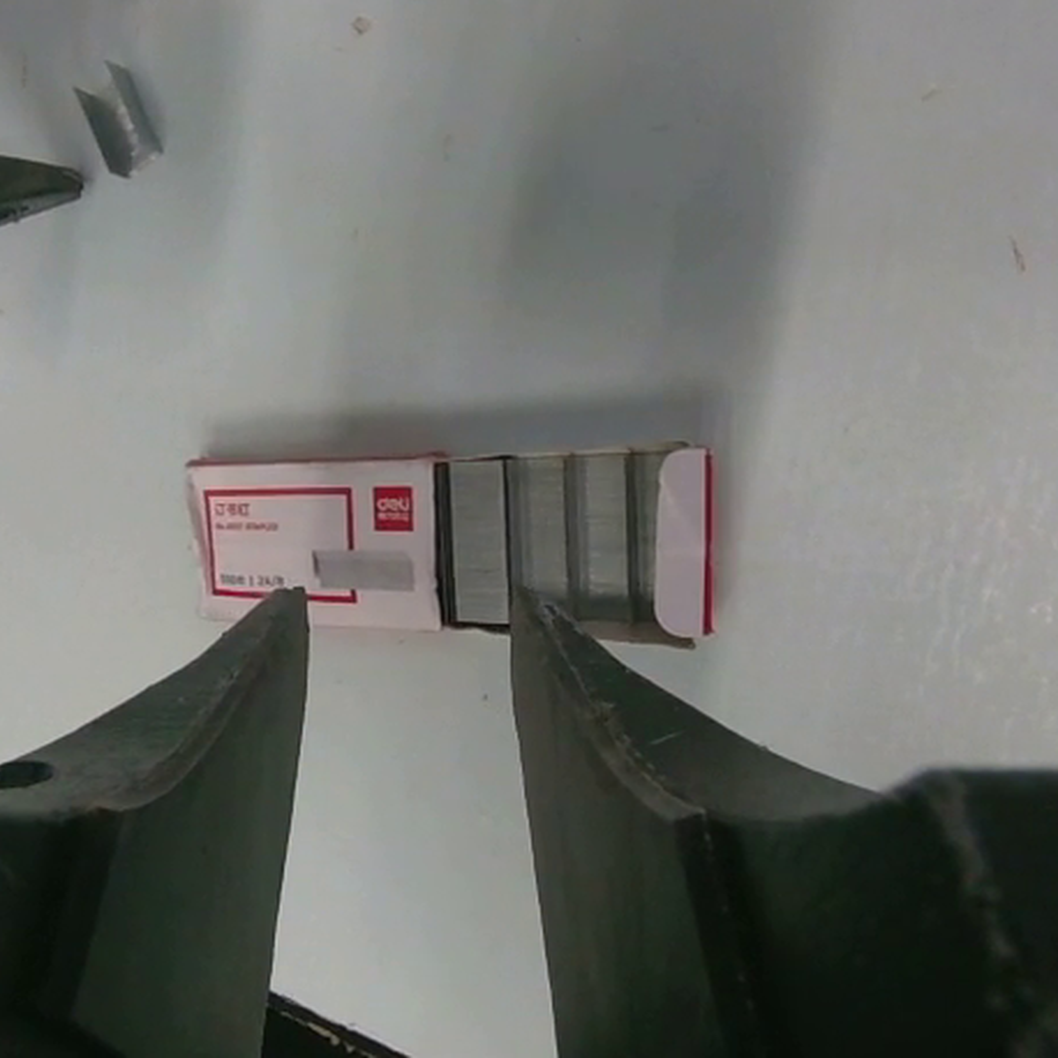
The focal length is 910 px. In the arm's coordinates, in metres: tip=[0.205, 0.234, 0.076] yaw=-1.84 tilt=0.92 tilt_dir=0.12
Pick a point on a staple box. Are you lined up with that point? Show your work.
Staple box: pixel (451, 544)
Where the gripper would land if it went straight down: (512, 577)
Error right in the image ≈ -0.014 m
Error up in the image ≈ 0.006 m
Image right, in the arm's axes = (cos(yaw), sin(yaw)) = (cos(-1.84), sin(-1.84)) = (-0.266, -0.964)
Image up, in the arm's axes = (-sin(yaw), cos(yaw)) = (0.964, -0.266)
Move = error right * image right + error up * image up = -0.014 * (-0.266, -0.964) + 0.006 * (0.964, -0.266) = (0.010, 0.012) m
New position = tip + move = (0.205, 0.234) + (0.010, 0.012) = (0.215, 0.246) m
Distance to move = sqrt(0.010^2 + 0.012^2) = 0.016 m
Lined up (within 0.02 m)? 0.016 < 0.02, so yes
